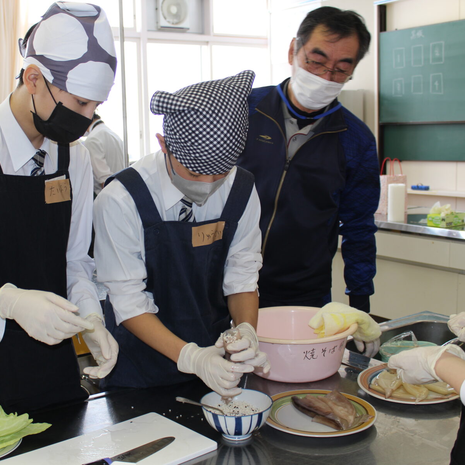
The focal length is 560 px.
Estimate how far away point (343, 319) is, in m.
1.567
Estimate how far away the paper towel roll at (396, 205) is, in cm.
400.4
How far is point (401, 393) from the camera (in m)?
1.354
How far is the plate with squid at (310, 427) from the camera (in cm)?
125.2
